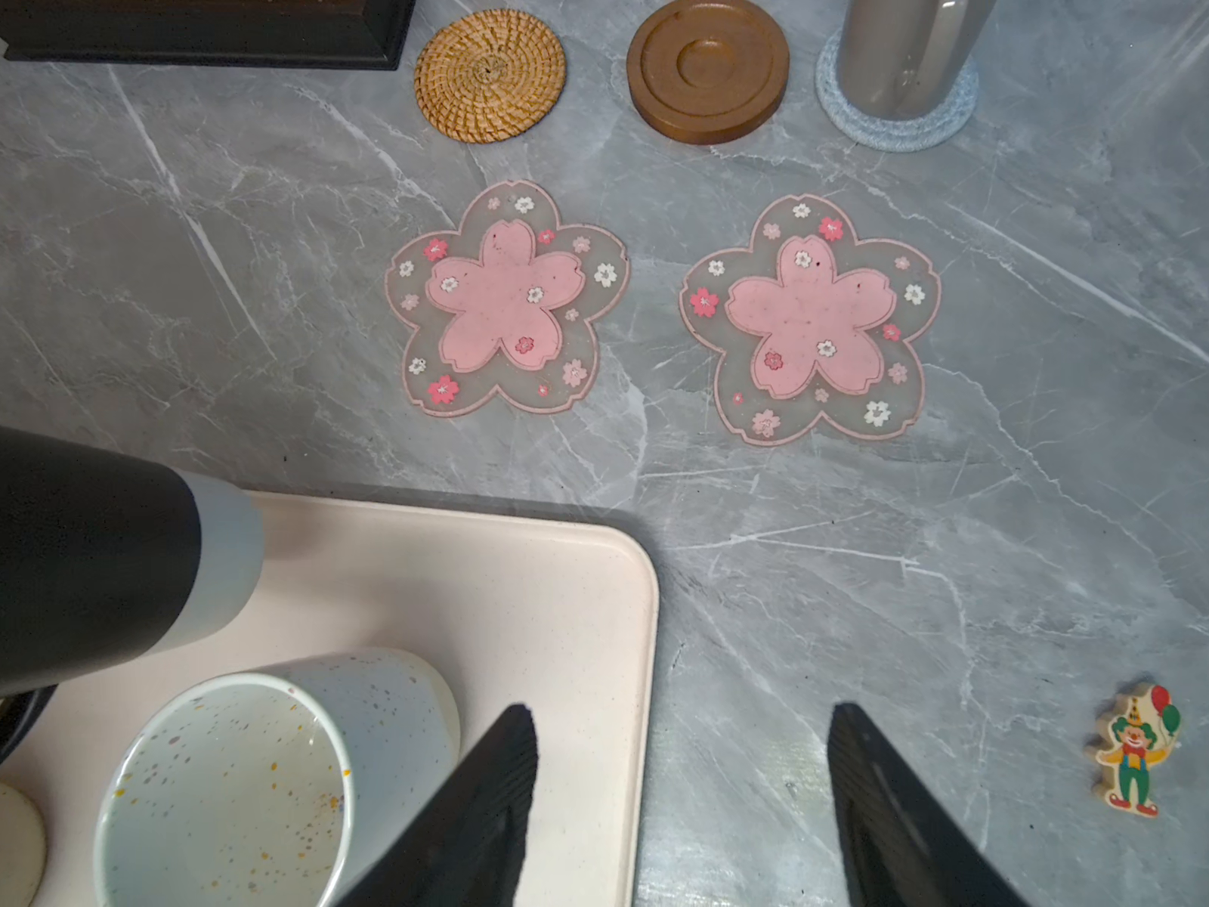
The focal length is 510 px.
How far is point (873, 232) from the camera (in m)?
0.317
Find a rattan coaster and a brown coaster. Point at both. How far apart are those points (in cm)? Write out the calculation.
Rattan coaster: pixel (494, 64), depth ≈ 35.9 cm
Brown coaster: pixel (710, 48), depth ≈ 35.0 cm
Difference in the image plane ≈ 15.2 cm
Depth difference = 35.9 - 35.0 = 0.9 cm
Straight-line distance = sqrt(difference in the image plane^2 + depth difference^2) = sqrt(15.2^2 + 0.9^2) = 15.2 cm
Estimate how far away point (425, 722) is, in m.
0.222
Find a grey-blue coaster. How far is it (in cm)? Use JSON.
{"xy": [917, 134], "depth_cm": 32.6}
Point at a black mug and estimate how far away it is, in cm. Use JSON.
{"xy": [116, 546], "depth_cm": 17.6}
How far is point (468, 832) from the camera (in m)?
0.067
